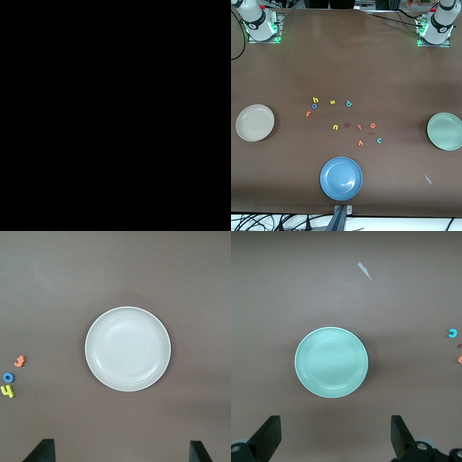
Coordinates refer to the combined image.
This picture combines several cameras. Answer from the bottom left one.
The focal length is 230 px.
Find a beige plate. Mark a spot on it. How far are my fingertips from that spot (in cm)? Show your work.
Where the fingertips would meet: at (124, 445), depth ≈ 16.4 cm
Beige plate: at (128, 349), depth ≈ 55.4 cm
Forward = object depth - fingertip depth = 55.4 - 16.4 = 39.0 cm
Right of the fingertips ≈ -1.6 cm
Down from the fingertips ≈ -9.1 cm
Straight-line distance = sqrt(forward^2 + right^2 + down^2) = sqrt(39.0^2 + (-1.6)^2 + (-9.1)^2) = 40.1 cm
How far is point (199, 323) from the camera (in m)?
0.545
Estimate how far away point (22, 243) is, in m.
0.521
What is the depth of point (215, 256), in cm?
51.6
